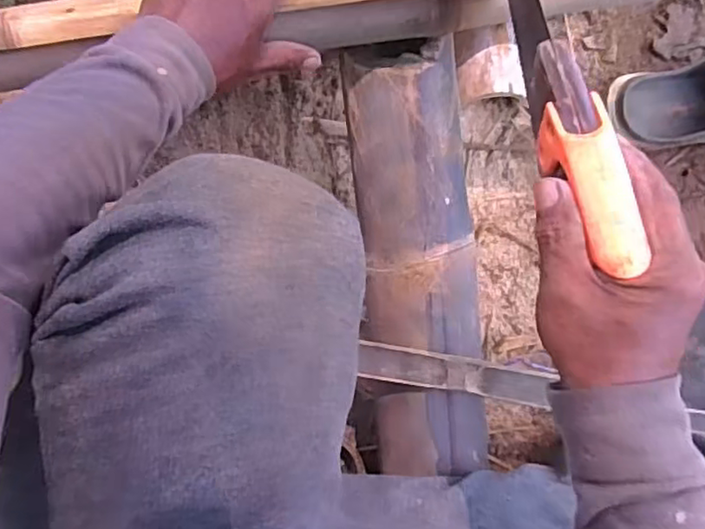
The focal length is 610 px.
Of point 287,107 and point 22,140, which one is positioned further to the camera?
point 287,107

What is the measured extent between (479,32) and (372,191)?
27.0cm

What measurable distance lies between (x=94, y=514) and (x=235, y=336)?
10.6cm

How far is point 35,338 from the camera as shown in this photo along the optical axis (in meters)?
0.273

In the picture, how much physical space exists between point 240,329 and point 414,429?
0.342 m

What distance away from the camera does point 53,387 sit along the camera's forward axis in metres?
0.263

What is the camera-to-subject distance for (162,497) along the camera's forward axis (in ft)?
0.855

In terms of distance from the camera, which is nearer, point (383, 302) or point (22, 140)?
point (22, 140)

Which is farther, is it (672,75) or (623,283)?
(672,75)

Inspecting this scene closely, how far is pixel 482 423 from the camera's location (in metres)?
0.556

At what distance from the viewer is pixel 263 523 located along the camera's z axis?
0.288 m

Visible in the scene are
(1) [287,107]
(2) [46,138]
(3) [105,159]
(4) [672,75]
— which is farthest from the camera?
(4) [672,75]

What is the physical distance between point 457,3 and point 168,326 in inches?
13.62

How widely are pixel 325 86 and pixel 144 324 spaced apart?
477 millimetres

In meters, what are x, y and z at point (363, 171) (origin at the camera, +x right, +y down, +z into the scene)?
(0.008, -0.080, 0.523)

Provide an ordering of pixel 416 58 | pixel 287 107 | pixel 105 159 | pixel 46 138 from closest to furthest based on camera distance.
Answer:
pixel 46 138, pixel 105 159, pixel 416 58, pixel 287 107

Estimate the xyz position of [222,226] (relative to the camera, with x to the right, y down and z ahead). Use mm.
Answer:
(-54, -16, 246)

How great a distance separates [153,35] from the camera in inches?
14.61

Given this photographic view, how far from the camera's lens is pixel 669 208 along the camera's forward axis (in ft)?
1.086

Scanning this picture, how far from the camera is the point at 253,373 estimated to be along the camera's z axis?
249mm

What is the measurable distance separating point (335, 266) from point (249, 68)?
0.756ft

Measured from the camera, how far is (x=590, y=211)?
1.104 ft

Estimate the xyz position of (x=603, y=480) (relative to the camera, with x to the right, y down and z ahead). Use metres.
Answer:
(0.125, 0.109, 0.343)
